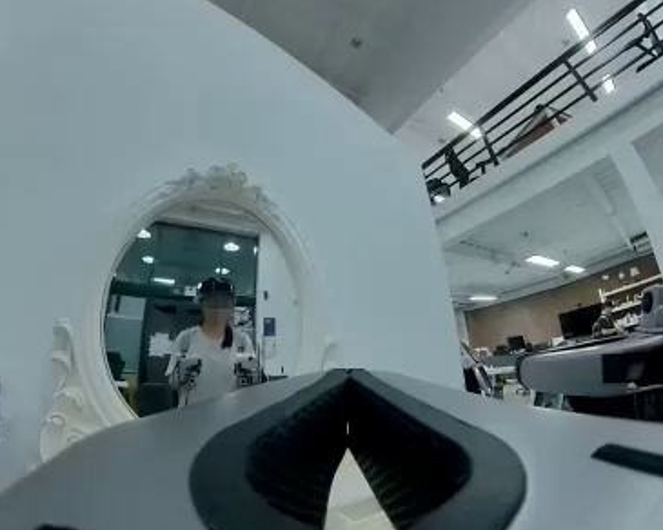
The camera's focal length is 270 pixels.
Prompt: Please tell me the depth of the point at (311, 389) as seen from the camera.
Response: About 3.8 in.

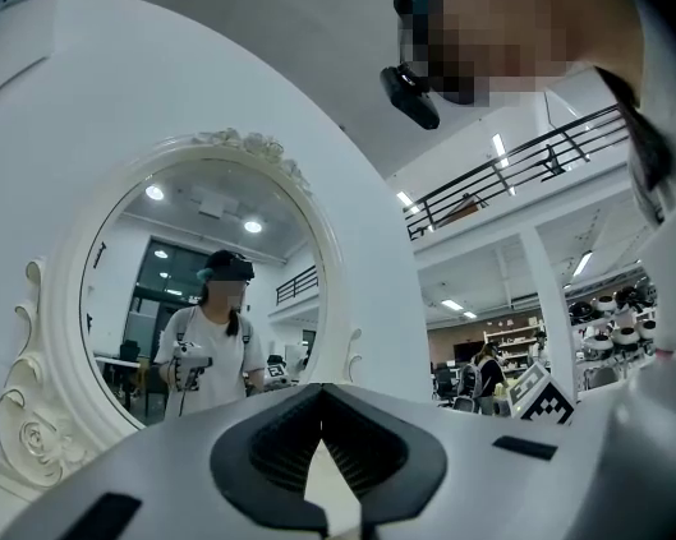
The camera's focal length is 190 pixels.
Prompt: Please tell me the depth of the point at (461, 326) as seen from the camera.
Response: About 239.2 in.

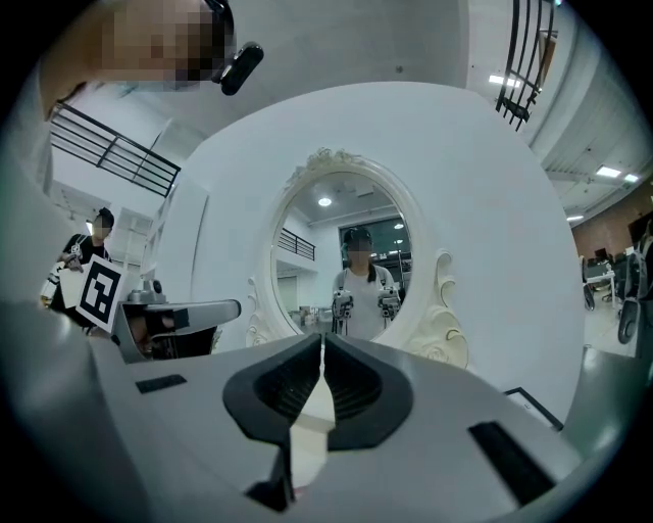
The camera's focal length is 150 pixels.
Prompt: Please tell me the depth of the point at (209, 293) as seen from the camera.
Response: About 27.5 in.

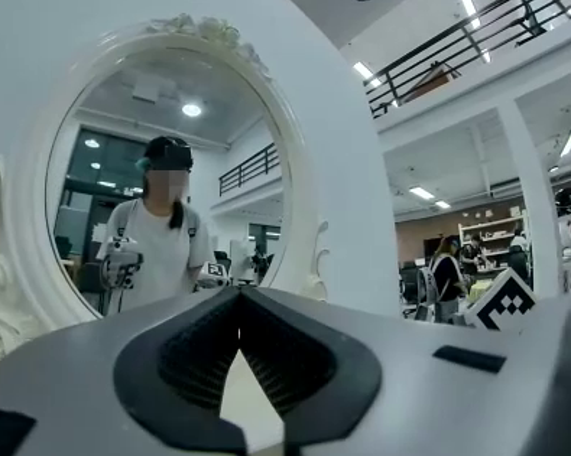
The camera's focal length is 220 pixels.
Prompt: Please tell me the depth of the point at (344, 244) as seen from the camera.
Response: About 23.6 in.

